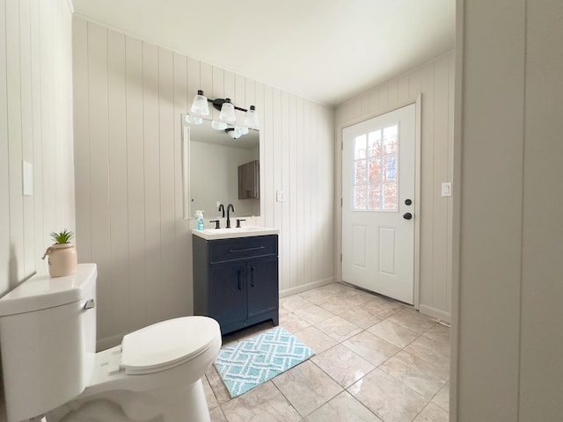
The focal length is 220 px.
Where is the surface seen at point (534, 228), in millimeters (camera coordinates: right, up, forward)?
(616, -42, 528)

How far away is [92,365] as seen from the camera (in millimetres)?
840

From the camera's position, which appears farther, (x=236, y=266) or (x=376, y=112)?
(x=376, y=112)

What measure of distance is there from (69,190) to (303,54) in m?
2.01

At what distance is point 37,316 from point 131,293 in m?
1.20

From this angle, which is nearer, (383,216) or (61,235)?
(61,235)

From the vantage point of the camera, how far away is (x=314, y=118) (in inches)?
106

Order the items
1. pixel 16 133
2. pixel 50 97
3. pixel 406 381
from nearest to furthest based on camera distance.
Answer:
pixel 16 133, pixel 50 97, pixel 406 381

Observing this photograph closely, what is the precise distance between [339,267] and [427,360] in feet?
4.82

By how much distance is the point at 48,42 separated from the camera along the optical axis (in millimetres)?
1025

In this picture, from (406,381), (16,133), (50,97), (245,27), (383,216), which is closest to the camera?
(16,133)

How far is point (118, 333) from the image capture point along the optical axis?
1.63 metres

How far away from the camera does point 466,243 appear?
2.10 feet

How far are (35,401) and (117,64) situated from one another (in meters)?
1.98

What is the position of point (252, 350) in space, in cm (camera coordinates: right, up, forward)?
(-21, -100, 156)

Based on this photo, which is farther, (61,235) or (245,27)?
(245,27)

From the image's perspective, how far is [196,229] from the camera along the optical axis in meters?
1.87

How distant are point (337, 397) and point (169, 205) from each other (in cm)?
176

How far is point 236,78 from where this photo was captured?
211cm

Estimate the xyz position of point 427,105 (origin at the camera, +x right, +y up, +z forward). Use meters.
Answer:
(1.37, 0.98, 2.02)

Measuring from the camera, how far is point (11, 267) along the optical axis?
2.14 feet

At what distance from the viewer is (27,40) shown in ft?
2.64

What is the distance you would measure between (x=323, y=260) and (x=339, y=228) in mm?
480
